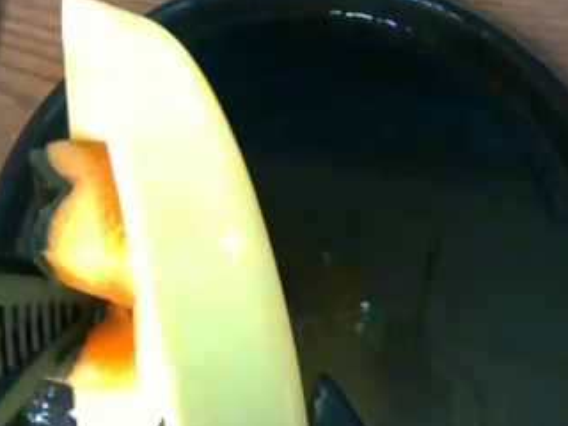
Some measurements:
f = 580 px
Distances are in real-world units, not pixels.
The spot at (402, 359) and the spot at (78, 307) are 174mm apart.
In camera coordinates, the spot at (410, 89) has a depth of 328mm.
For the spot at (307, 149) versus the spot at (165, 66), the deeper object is the spot at (307, 149).
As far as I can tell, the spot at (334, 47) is 340mm from the camera.
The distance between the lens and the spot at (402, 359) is 301mm.
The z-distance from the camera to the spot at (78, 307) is 196mm.
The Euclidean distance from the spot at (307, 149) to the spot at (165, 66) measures 246mm.
